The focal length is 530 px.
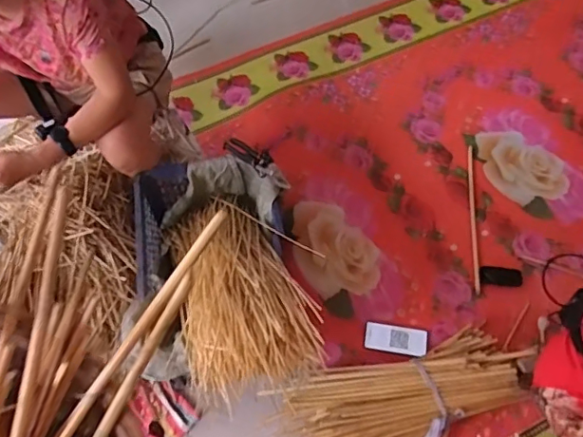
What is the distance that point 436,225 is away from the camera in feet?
5.112

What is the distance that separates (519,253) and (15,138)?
170.9 centimetres

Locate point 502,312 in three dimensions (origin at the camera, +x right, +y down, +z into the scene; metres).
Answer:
(0.549, 0.243, 1.389)

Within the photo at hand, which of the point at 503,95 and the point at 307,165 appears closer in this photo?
the point at 307,165

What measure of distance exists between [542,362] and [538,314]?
320 mm

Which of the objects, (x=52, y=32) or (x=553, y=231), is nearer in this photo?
(x=52, y=32)

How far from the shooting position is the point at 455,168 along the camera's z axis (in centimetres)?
166.0

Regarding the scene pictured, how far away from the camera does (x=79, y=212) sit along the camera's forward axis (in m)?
1.412

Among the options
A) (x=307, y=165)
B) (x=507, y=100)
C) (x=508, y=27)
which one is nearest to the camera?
(x=307, y=165)

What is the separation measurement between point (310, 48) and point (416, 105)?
465mm

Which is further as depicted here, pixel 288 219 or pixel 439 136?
pixel 439 136

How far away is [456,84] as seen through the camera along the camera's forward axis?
1.843m

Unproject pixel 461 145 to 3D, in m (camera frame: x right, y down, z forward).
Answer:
(0.542, -0.231, 1.699)

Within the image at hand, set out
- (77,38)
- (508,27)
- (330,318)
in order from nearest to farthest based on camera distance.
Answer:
1. (77,38)
2. (330,318)
3. (508,27)

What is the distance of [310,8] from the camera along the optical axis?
2.192 meters

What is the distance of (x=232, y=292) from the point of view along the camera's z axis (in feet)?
3.538

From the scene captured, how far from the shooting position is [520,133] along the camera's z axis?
67.82 inches

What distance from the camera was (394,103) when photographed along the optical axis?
1829 mm

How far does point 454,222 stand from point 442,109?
0.442 meters

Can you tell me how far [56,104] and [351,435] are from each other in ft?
3.717

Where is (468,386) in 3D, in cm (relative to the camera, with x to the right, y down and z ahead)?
(39.1, 37.0, 117.9)

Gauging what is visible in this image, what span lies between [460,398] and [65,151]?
3.395 ft

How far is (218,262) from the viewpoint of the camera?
1152 millimetres
